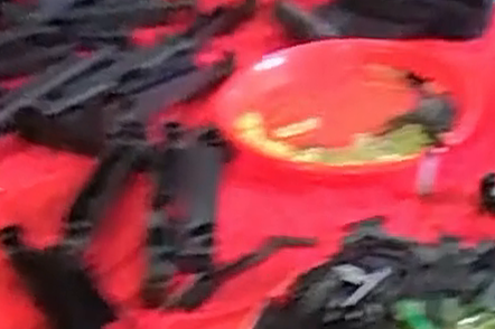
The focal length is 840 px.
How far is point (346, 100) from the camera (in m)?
0.819
